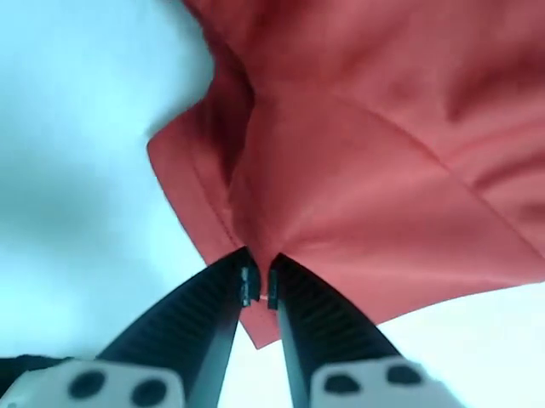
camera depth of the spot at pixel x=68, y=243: 6.6 inches
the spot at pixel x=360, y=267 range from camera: 6.6 inches
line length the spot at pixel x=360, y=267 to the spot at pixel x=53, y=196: 5.2 inches
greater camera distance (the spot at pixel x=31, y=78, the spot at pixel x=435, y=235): the spot at pixel x=435, y=235
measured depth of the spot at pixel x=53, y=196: 6.3 inches
